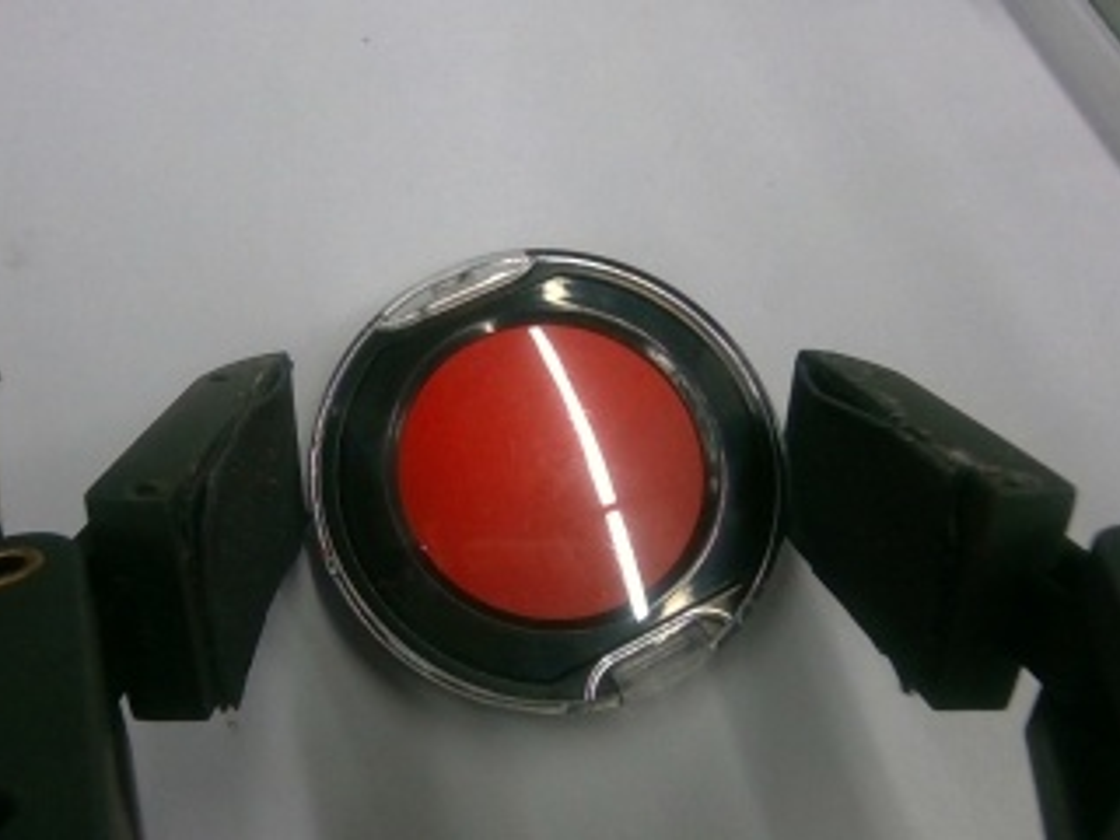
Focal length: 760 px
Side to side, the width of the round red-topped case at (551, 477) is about 5.5 centimeters.
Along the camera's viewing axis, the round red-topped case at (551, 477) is 8.9 centimeters out.
